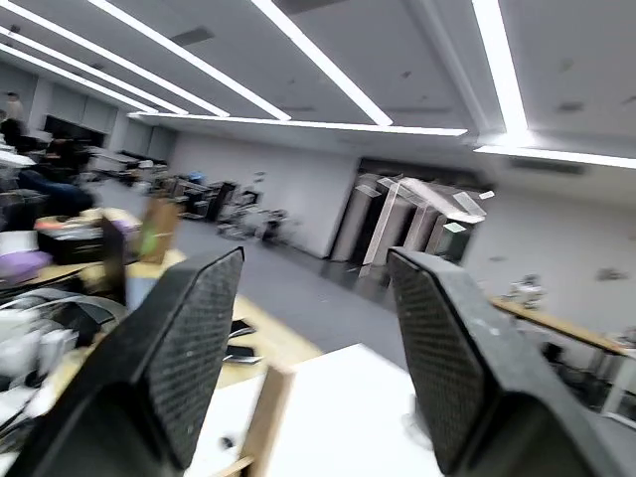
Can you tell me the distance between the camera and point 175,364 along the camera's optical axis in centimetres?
6.1

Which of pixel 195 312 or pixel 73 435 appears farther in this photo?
pixel 195 312

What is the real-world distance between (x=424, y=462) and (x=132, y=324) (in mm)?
723

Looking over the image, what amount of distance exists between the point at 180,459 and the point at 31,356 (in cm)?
58.8

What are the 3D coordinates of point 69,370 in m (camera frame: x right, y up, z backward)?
(-0.446, -0.225, -0.544)

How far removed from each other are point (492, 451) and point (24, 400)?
0.604 metres

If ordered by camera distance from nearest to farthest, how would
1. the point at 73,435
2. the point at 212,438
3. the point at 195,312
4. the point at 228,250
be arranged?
the point at 73,435 → the point at 195,312 → the point at 228,250 → the point at 212,438

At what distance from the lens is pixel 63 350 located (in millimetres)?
487

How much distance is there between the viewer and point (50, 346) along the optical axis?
1.557ft

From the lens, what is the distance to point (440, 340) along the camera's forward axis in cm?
6.8

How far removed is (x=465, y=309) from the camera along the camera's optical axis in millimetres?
65

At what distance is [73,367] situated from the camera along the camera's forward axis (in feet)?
1.822

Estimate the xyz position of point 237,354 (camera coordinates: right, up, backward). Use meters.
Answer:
(-0.198, -0.271, -0.755)

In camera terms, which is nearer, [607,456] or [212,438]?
[607,456]

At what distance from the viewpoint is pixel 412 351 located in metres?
0.082

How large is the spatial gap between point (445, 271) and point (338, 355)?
937 mm

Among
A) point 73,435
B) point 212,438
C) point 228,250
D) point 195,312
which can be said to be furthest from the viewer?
point 212,438

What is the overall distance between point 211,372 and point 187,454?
0.056 feet

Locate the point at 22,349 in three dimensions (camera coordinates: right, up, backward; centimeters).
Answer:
(-45.2, -16.0, -45.9)

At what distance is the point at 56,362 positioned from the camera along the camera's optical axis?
0.483 meters

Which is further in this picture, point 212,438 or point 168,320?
point 212,438

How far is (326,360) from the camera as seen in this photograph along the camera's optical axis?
88.9 centimetres

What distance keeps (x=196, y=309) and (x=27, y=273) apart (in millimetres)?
1040
